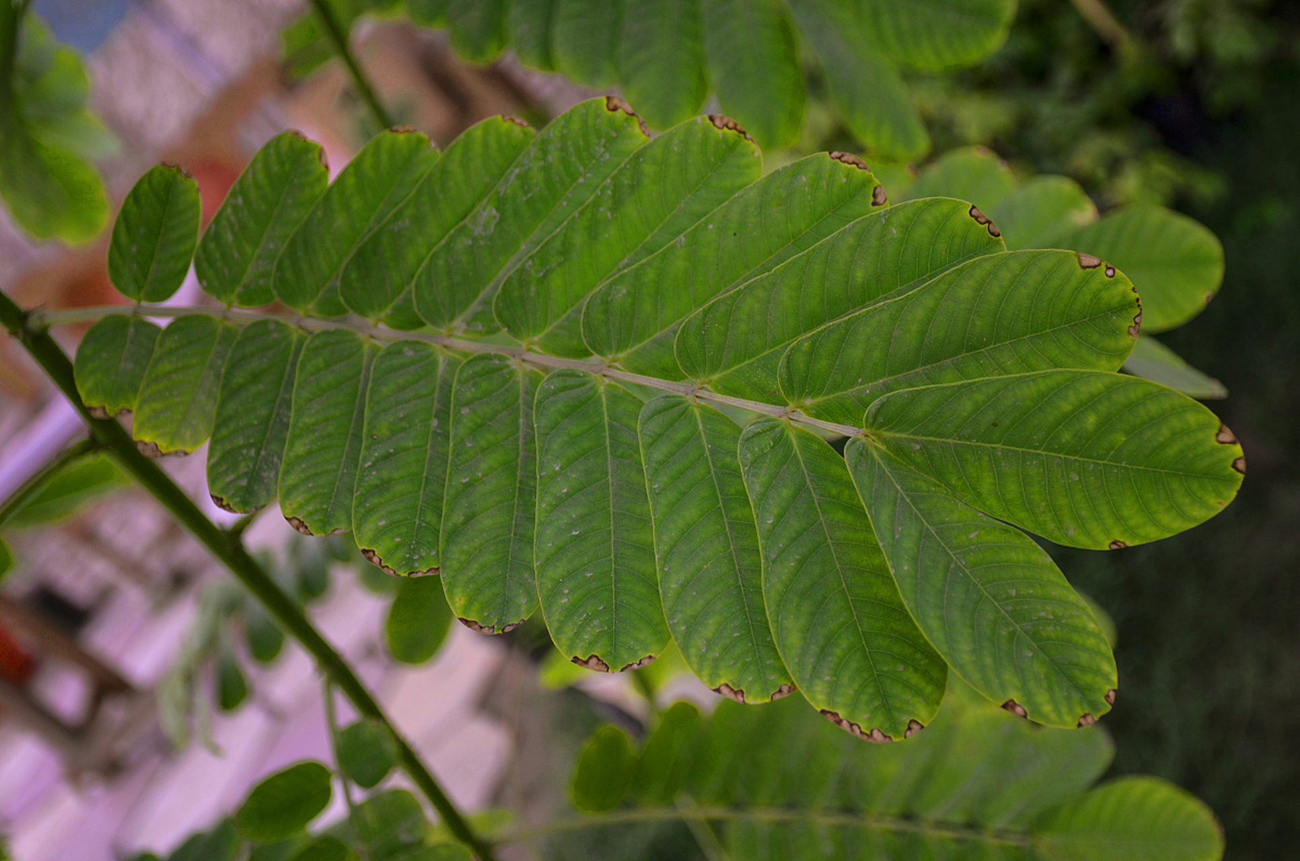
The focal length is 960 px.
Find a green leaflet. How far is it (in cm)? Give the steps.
Location: (1069, 453)
Endpoints: (866, 422), (1241, 479)
Size in pixels = √((1241 − 866)² + (479 − 422)²) = 379 px
Real size ≈ 9.0 cm
Distance = focal length × real size / size in pixels = 960 × 9.0 / 379 = 22.8 cm
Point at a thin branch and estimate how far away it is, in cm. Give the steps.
Location: (449, 344)
Endpoints: (33, 312), (858, 429)
Size in pixels = √((858 − 33)² + (429 − 312)²) = 833 px
Real size ≈ 26.7 cm
Distance = focal length × real size / size in pixels = 960 × 26.7 / 833 = 30.8 cm
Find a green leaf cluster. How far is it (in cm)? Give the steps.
Location: (685, 411)
Endpoints: (100, 325), (1216, 512)
Size in pixels = √((1216 − 100)² + (512 − 325)²) = 1132 px
Real size ≈ 31.1 cm
Distance = focal length × real size / size in pixels = 960 × 31.1 / 1132 = 26.4 cm
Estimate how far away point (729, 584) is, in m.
0.255
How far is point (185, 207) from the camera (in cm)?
31.9
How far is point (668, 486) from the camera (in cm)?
26.1
